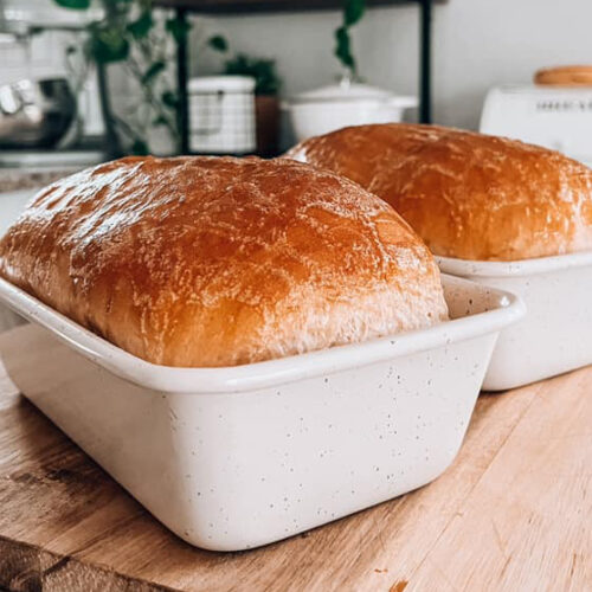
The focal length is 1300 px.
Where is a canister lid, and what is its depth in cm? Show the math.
Pixel: (222, 84)
Edge pixels: (187, 84), (253, 83)
Apparent span = sqrt((253 - 187)^2 + (84 - 83)^2) = 66 px
Actual span ≈ 12.5 cm
Depth = focal length * actual span / apparent span = 1300 * 12.5 / 66 = 246.2 cm
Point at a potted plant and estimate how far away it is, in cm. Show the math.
Pixel: (261, 92)
Edge pixels: (220, 36), (276, 154)
Apparent span = sqrt((276 - 220)^2 + (154 - 36)^2) = 131 px
Actual span ≈ 26.9 cm
Depth = focal length * actual span / apparent span = 1300 * 26.9 / 131 = 266.9 cm
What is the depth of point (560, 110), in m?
2.20
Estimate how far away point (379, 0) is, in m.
2.49
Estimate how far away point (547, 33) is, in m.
2.44
